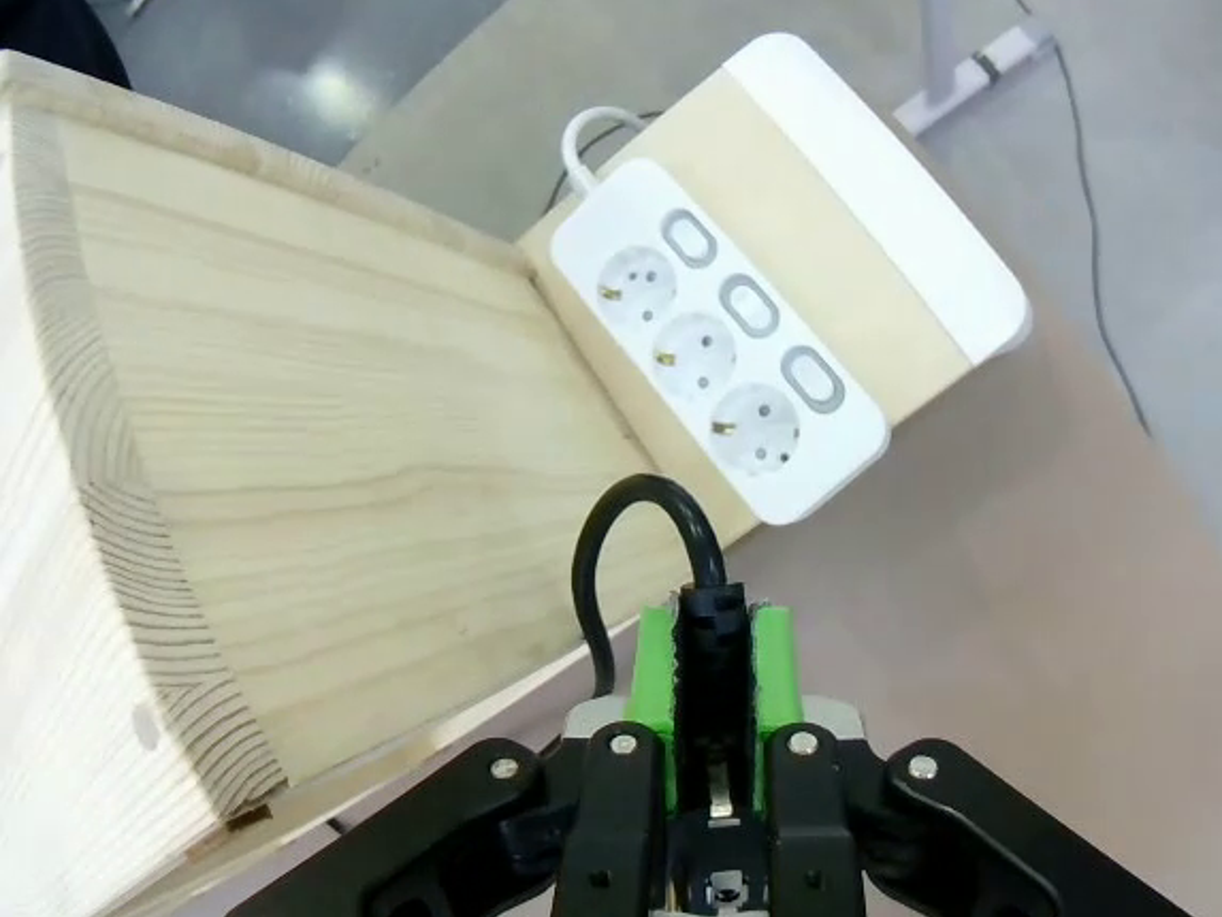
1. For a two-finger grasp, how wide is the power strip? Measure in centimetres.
6.9 centimetres
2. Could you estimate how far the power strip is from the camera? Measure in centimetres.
32.8 centimetres
